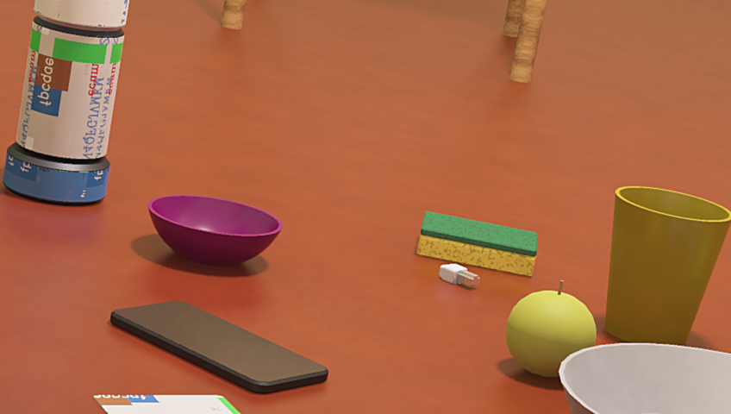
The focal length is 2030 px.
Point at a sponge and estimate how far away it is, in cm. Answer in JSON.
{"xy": [477, 244], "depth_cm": 168.2}
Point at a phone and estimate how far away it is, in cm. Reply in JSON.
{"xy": [220, 347], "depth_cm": 134.3}
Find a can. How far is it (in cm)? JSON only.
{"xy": [54, 178], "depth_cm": 163.0}
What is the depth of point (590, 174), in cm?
213.3
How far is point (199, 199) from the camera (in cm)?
161.3
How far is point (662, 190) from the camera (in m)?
1.599
